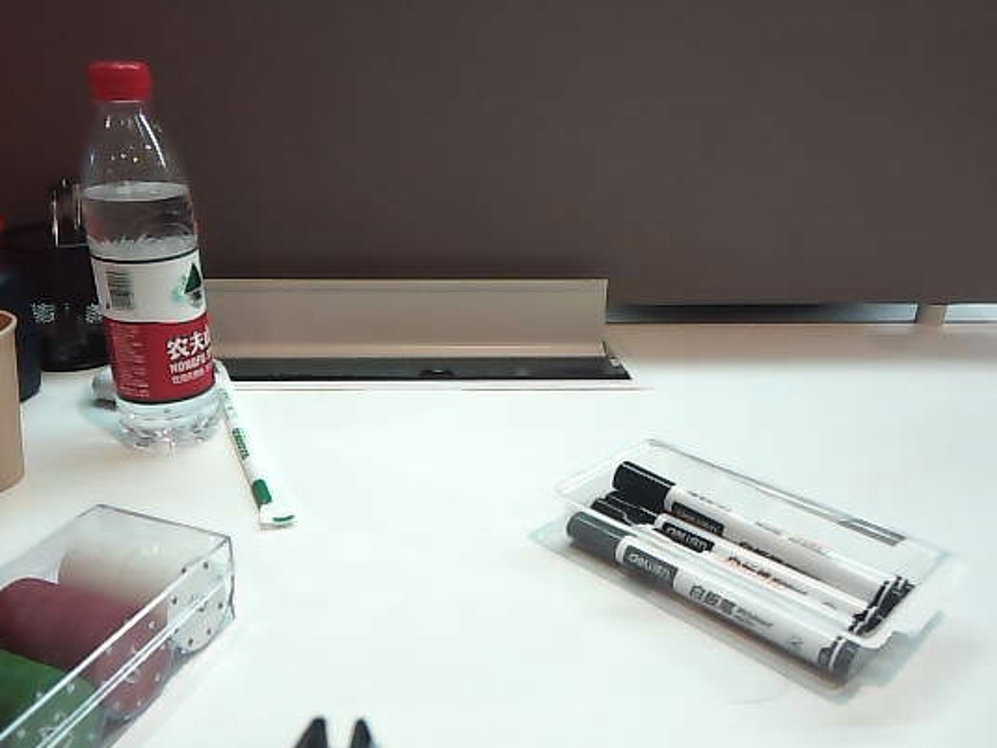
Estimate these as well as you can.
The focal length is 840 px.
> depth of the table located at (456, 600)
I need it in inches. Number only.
15.6
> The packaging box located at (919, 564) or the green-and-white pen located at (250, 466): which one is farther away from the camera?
green-and-white pen
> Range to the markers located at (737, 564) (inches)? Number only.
15.6
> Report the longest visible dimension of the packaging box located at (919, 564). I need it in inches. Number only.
6.6
